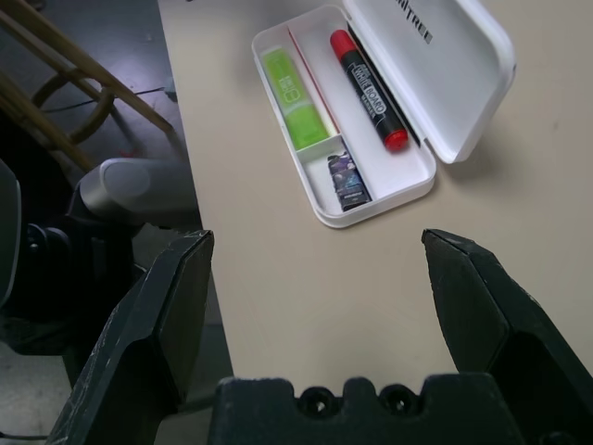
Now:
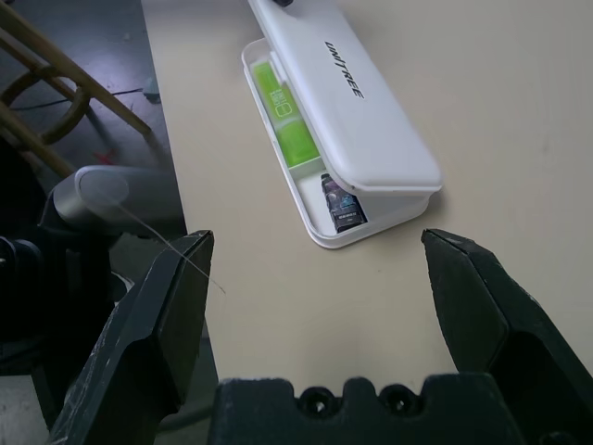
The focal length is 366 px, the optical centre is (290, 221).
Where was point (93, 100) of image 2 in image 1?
[117, 100]
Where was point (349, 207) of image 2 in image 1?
[355, 186]
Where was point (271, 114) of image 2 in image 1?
[279, 100]
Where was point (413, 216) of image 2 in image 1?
[419, 195]
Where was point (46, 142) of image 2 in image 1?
[74, 141]
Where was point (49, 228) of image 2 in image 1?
[76, 217]
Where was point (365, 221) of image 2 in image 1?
[370, 200]
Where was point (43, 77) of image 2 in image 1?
[70, 79]
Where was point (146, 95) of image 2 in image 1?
[168, 93]
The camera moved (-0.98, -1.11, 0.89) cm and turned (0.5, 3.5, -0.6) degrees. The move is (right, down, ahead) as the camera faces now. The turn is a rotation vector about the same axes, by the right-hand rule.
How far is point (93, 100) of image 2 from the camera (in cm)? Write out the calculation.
In image 1: (117, 100)
Lens distortion: small
Without the rotation = (117, 100) rotated by (-0.5, -3.5, 0.6) degrees = (91, 98)
Disparity in x = 91 - 93 = -2 px, too small to triangulate
Estimated depth ≈ 138.2 cm
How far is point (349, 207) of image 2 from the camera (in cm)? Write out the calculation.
In image 1: (355, 186)
Lens distortion: small
Without the rotation = (355, 186) rotated by (-0.5, -3.5, 0.6) degrees = (332, 190)
Disparity in x = 332 - 349 = -17 px
Pixels from centre = 332 - 290 = 42 px
Depth = (focal length × move right - pixels from centre × move ahead) / disparity = (366 × (-0.98) - 42 × 0.89) / (-17) = (-358.68 - 37.38) / (-17) = -396.06 / (-17) = 23.3 cm
